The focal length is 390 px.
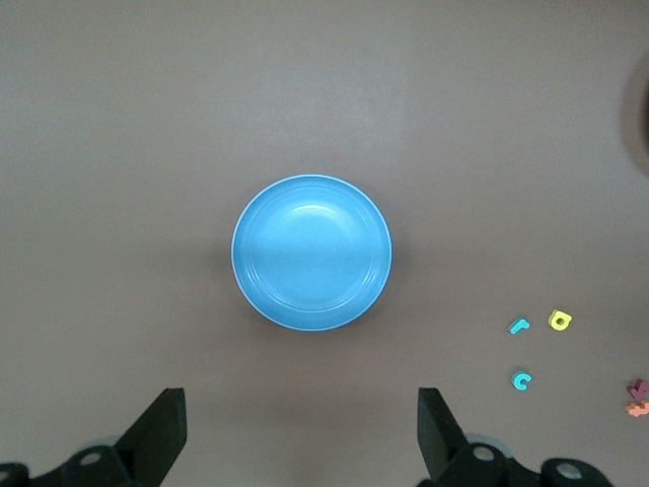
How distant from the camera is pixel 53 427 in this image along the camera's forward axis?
1.786 feet

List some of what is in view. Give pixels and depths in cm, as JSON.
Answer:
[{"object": "blue plate", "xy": [311, 255], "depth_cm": 50.6}]

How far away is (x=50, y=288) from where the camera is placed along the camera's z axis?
0.509m

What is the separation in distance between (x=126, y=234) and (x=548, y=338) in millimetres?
581

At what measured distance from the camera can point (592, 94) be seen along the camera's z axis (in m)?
0.482

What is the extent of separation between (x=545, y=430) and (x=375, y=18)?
604 mm

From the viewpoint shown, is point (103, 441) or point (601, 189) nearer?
point (601, 189)

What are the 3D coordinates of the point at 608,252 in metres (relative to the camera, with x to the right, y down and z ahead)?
(0.375, 0.006, 0.519)

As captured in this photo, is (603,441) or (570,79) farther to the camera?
(603,441)

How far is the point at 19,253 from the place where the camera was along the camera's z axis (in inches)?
19.66

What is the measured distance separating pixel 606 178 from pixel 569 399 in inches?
12.26

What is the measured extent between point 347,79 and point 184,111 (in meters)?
0.201

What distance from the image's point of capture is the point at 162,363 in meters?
0.532

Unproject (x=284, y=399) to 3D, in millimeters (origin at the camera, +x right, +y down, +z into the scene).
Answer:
(-60, 210, 545)

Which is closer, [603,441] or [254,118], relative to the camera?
[254,118]

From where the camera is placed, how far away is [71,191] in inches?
19.18

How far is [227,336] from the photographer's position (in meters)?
0.527

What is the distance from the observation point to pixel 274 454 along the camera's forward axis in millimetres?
560
